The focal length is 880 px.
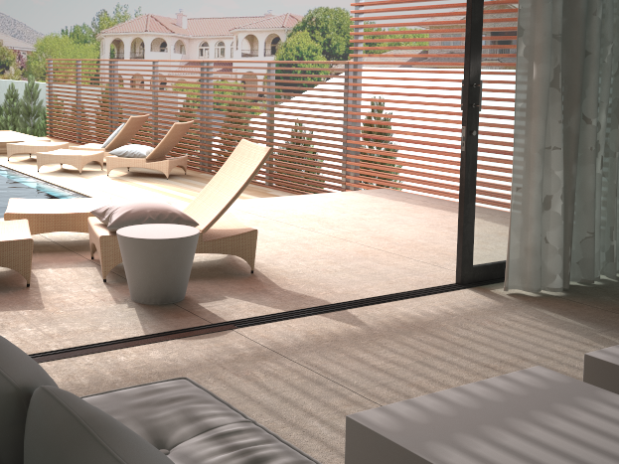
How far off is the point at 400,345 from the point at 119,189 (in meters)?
7.94

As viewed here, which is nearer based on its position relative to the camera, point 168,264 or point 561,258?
point 168,264

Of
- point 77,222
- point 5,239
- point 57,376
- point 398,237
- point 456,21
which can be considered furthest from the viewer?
point 456,21

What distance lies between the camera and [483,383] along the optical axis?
3.11 meters

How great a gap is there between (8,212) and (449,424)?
434cm

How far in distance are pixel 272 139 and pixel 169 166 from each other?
1.68 meters

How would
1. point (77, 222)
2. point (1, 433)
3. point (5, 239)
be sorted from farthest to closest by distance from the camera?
point (77, 222) → point (5, 239) → point (1, 433)

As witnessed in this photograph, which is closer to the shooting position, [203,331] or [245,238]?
[203,331]

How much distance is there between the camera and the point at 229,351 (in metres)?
4.17

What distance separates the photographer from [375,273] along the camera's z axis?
5869 mm

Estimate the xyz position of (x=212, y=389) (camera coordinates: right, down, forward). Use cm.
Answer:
(-40, 65, 368)

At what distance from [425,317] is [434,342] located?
0.43 metres

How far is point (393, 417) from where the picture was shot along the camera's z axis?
2.79 metres

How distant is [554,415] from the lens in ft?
9.33

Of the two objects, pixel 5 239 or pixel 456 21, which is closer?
pixel 5 239

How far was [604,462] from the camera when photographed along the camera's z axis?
8.27ft

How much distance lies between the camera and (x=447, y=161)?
915cm

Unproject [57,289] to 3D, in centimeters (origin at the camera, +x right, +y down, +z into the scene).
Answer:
(-151, 34, 527)

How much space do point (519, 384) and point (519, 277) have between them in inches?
91.7

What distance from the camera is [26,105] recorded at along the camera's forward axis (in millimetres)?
22998

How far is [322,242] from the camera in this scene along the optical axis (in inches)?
270

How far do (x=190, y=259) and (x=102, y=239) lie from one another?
71 centimetres

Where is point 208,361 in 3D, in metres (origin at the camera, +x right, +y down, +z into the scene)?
(-0.46, 0.58, 4.02)
